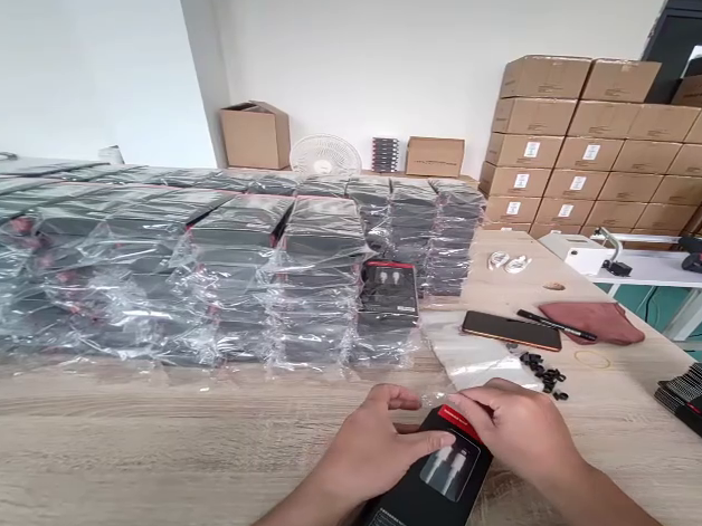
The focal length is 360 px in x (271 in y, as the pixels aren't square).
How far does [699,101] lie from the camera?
1.931 meters

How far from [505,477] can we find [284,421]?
9.79 inches

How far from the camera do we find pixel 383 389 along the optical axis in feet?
1.115

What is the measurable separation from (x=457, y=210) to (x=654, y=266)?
2.892 ft

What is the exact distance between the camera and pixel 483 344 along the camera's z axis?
1.730 feet

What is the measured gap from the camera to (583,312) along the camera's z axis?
0.629 m

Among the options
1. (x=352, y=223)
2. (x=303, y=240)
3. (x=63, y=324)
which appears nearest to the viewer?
(x=303, y=240)

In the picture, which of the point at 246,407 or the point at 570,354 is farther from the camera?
the point at 570,354

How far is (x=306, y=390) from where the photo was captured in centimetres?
44.5

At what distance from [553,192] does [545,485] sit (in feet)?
7.929

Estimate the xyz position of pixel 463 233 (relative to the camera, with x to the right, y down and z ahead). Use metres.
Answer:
(0.207, -0.071, 0.638)

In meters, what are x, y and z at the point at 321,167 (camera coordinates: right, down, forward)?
(-0.109, -0.521, 1.568)

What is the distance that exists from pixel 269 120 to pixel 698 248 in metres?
2.104

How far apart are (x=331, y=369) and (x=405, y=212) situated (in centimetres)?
34.2

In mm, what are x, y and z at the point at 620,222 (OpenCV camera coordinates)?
(1886, -385, 2336)

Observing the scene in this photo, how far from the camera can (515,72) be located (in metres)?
1.981

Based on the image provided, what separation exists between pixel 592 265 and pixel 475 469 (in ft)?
2.922

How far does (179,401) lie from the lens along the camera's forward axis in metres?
0.442

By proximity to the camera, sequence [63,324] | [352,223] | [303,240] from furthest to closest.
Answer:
[63,324] → [352,223] → [303,240]

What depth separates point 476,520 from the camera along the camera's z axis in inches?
11.03

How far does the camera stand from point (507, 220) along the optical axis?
2.354m

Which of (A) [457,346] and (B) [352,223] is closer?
(B) [352,223]
